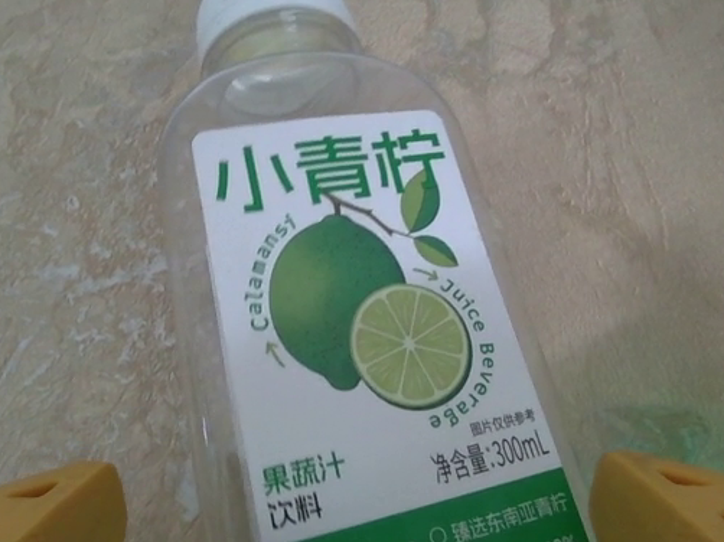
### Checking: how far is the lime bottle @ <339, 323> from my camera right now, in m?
Roughly 0.099 m.

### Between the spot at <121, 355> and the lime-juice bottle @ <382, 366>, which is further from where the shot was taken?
That's the spot at <121, 355>.

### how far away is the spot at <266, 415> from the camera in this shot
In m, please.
Depth: 0.091 m.

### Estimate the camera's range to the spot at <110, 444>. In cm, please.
About 12.3 cm.

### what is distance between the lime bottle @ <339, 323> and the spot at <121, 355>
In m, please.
I'd say 0.063 m.

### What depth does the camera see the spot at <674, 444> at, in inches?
Depth: 5.7 in.

